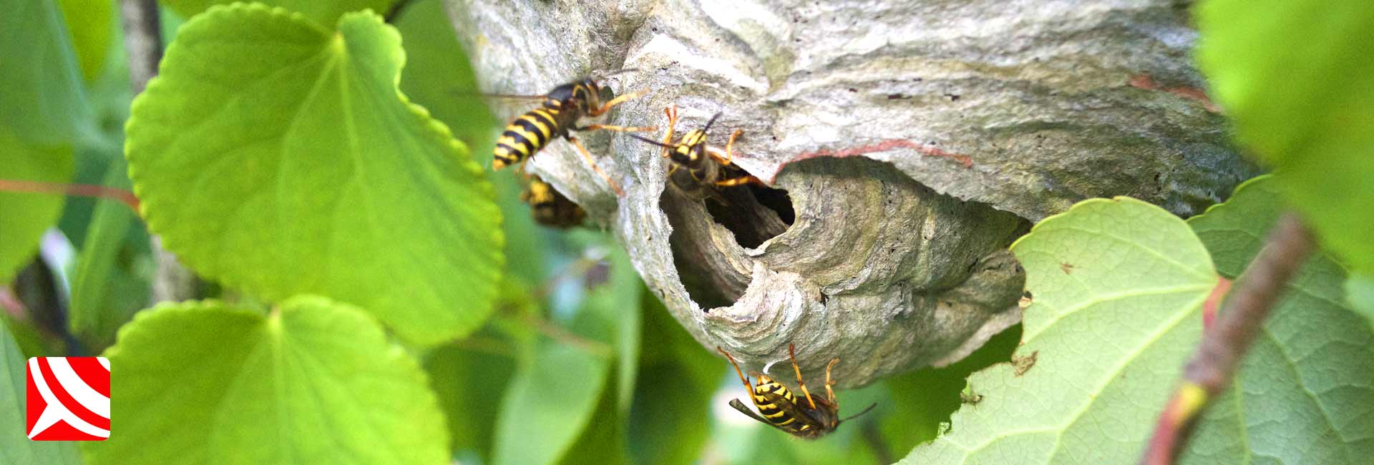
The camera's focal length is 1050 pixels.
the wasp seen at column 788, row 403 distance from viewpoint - 12.6 centimetres.
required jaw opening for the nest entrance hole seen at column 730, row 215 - 1.5 centimetres.
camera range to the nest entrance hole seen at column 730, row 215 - 12.6 centimetres.
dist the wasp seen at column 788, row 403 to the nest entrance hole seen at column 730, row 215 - 2.4 centimetres.
